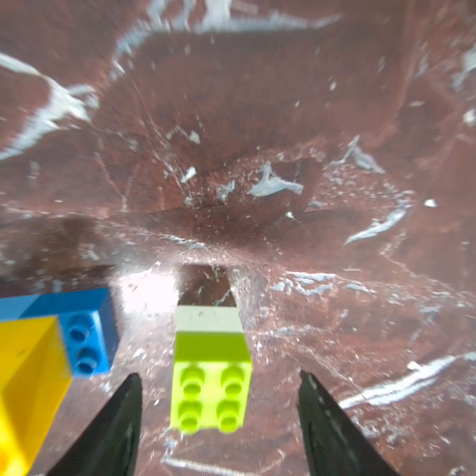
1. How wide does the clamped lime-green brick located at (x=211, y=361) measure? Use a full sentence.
The clamped lime-green brick located at (x=211, y=361) is roughly 31 mm across.
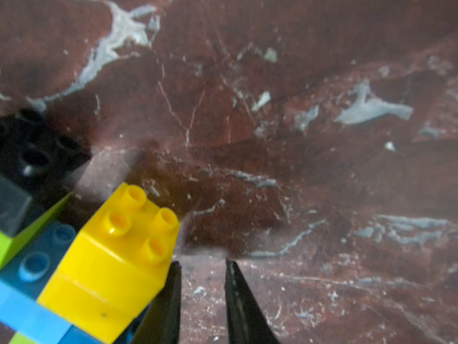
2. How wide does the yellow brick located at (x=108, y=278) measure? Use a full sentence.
The yellow brick located at (x=108, y=278) is roughly 32 mm across.
